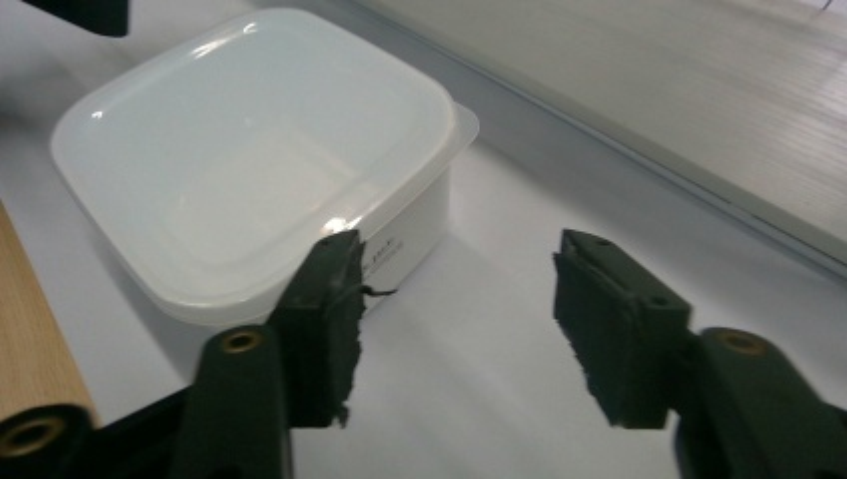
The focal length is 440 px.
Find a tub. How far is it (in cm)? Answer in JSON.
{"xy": [260, 150], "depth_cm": 14.4}
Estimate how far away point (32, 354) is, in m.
0.180
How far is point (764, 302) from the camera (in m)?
0.169
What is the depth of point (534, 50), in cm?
23.8
